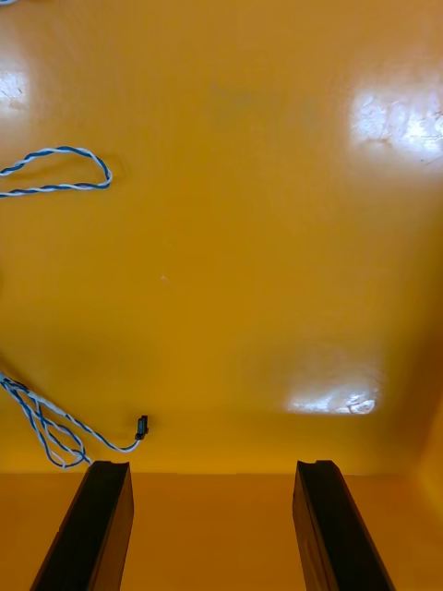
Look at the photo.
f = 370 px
**I'm trying to figure out if the point at x=401, y=525 or the point at x=21, y=178 is closer to the camera. Which? Tell me briefly.**
The point at x=21, y=178 sits closer.

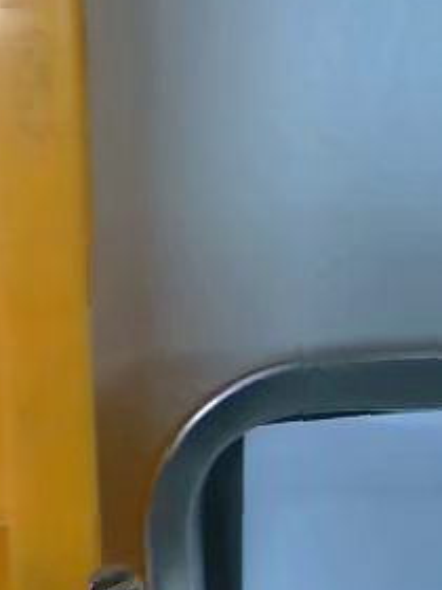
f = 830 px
**I'm trying to figure out if the metal tray @ x=182, y=548 or the point at x=386, y=437 is closer to the camera. Which? Tell me briefly.**
The metal tray @ x=182, y=548 sits closer.

